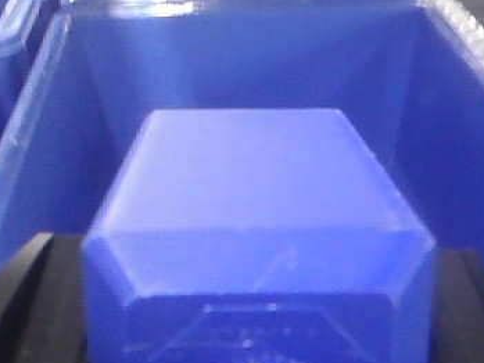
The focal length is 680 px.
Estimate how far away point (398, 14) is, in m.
0.641
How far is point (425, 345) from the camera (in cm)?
8.3
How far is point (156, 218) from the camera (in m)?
0.085
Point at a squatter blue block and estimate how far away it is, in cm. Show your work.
Position in the image: (258, 259)
Opposite edges: (88, 307), (429, 307)
Apparent size = 429 - 88 = 341 px
Real size ≈ 4.1 cm
Depth = focal length · real size / apparent size = 680 · 4.1 / 341 = 8.2 cm
